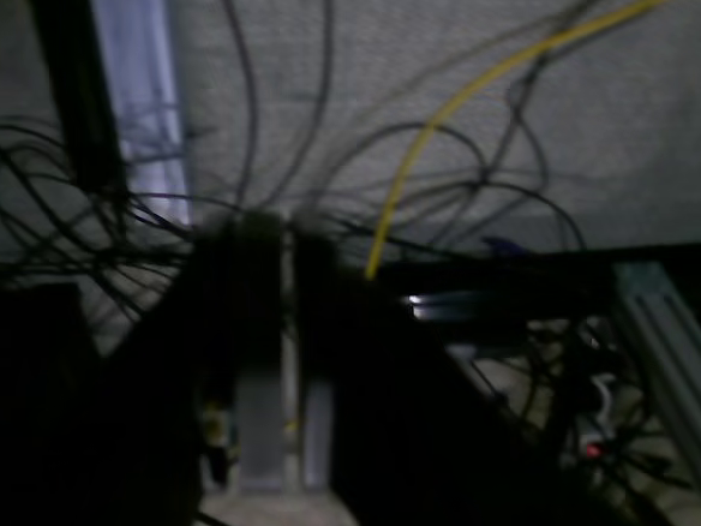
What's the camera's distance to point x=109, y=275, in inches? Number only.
28.8
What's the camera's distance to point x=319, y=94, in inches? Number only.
23.6
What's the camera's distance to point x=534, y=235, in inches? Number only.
29.5
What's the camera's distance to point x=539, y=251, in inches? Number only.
30.1
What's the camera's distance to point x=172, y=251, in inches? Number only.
28.1
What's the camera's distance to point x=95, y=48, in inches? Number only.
21.5
